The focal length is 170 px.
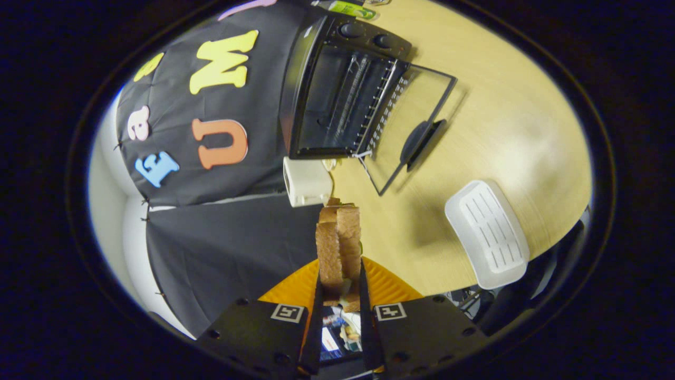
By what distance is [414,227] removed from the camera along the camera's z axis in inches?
11.42

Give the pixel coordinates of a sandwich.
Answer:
(338,248)

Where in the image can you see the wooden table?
(506, 121)

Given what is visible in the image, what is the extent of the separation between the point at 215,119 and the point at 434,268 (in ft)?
3.044

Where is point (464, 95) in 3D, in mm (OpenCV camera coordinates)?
(171, -156, 148)

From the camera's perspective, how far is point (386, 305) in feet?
0.208

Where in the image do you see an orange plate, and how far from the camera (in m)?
(391, 285), 0.091 m

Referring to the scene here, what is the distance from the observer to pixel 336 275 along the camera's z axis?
10.3 centimetres

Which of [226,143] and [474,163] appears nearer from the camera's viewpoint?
[474,163]

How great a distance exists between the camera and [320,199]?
23.90 inches

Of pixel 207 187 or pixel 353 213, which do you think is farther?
pixel 207 187

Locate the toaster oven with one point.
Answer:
[337,89]

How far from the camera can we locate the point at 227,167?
0.717 m

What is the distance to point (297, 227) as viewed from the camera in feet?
2.892

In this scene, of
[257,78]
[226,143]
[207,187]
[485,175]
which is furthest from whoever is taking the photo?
[207,187]

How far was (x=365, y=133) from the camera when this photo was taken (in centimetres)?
33.2

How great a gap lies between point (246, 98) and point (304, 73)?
0.521 meters

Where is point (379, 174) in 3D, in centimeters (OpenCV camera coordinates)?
(8.0, -4.2, 35.4)

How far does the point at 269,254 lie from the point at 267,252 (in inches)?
0.76

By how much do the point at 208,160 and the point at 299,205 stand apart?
57.8 centimetres

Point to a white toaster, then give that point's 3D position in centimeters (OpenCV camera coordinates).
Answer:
(306, 182), at (-11.7, -3.7, 54.0)

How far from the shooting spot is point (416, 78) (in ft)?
0.673

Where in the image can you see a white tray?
[488,232]
